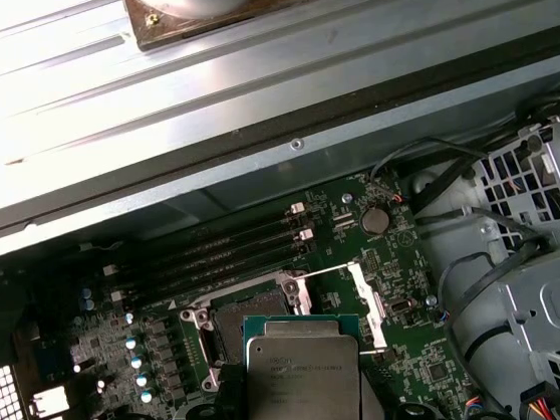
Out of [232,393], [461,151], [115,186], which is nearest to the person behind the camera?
[232,393]

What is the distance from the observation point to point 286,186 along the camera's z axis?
11.14 inches

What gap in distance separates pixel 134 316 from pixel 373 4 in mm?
317

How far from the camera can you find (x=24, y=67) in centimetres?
33.6

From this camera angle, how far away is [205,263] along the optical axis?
0.305 metres

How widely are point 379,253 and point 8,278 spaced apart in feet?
0.844

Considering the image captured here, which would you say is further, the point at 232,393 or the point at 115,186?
the point at 115,186

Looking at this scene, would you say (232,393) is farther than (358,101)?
No

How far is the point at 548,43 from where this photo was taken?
17.1 centimetres

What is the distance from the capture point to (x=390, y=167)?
1.024 feet

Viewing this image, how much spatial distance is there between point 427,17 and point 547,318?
247mm

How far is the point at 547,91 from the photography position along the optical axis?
0.242 meters

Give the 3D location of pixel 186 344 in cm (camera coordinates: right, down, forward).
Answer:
(-7.2, 10.3, 29.9)

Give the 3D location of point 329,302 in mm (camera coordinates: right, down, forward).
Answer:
(38, 71, 301)

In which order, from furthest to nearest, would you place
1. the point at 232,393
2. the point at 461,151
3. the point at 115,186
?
the point at 461,151
the point at 115,186
the point at 232,393

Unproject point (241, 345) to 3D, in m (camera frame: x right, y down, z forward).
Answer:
(-0.029, 0.102, 0.294)

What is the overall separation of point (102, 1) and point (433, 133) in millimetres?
294

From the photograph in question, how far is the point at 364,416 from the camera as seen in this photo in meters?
0.136

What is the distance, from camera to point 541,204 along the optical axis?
25.2 centimetres

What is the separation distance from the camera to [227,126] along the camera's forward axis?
32.4 centimetres

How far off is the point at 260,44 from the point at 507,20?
7.98 inches

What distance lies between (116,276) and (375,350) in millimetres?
202
